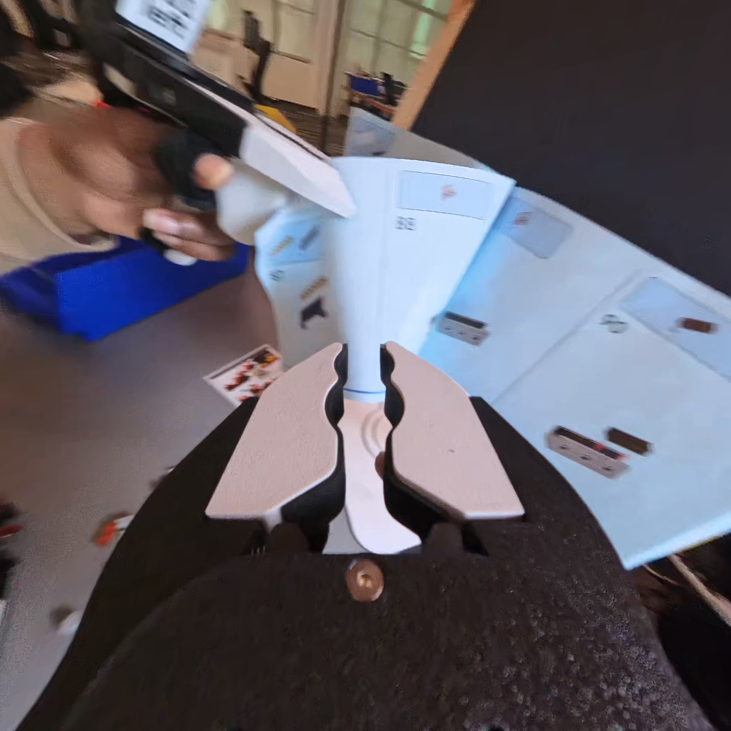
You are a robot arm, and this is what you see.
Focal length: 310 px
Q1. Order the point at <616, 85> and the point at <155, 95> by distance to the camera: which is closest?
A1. point at <155, 95>

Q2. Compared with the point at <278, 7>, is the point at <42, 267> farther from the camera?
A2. No

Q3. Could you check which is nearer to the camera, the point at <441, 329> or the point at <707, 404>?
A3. point at <707, 404>

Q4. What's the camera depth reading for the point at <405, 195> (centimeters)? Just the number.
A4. 15.7

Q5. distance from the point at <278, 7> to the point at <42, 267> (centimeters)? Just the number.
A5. 574.0

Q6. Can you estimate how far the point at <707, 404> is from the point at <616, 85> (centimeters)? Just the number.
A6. 16.4

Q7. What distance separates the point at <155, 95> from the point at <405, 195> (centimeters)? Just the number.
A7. 11.8

